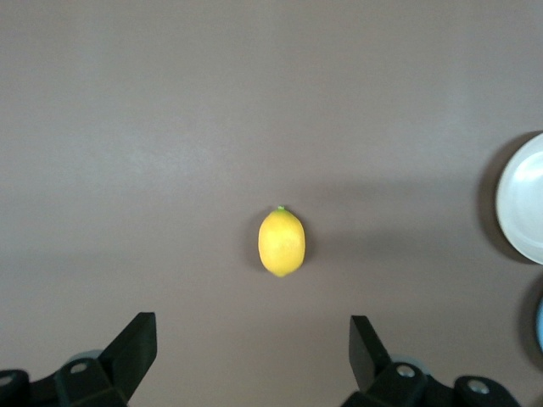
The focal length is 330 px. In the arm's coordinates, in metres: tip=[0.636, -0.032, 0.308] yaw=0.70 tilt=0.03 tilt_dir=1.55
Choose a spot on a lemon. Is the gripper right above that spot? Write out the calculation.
Lemon: at (282, 237)
Spot straight below the gripper: (262, 241)
Error right in the image ≈ 0.026 m
Error up in the image ≈ 0.006 m
Image right, in the arm's axes = (cos(yaw), sin(yaw)) = (cos(0.70), sin(0.70)) = (0.765, 0.644)
Image up, in the arm's axes = (-sin(yaw), cos(yaw)) = (-0.644, 0.765)
Move = error right · image right + error up · image up = 0.026 · (0.765, 0.644) + 0.006 · (-0.644, 0.765) = (0.016, 0.021) m
New position = tip + move = (0.636, -0.032) + (0.016, 0.021) = (0.652, -0.011) m
Length of the move = √(0.016² + 0.021²) = 0.026 m
Lined up (within 0.02 m)? 0.026 ≥ 0.02, so no
